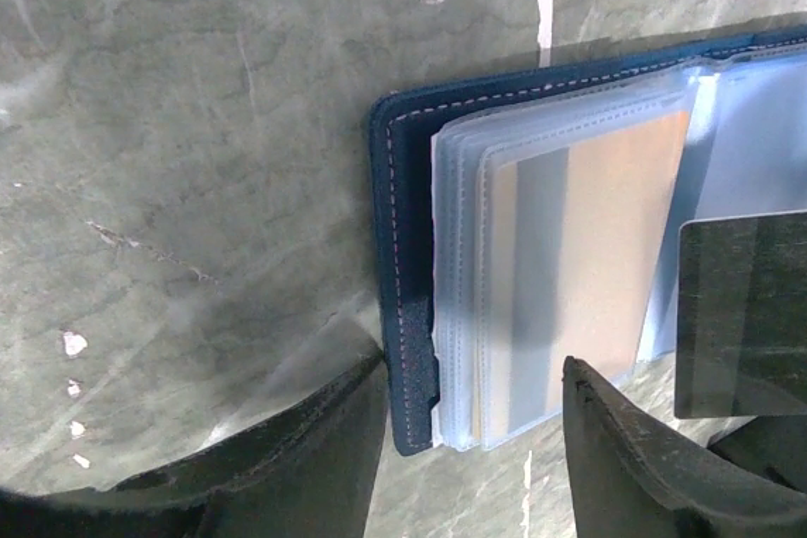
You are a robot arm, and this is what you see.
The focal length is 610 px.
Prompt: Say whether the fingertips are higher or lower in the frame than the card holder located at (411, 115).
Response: The fingertips are lower in the frame.

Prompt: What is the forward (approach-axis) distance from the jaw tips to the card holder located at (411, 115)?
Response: About 1.6 cm along the axis.

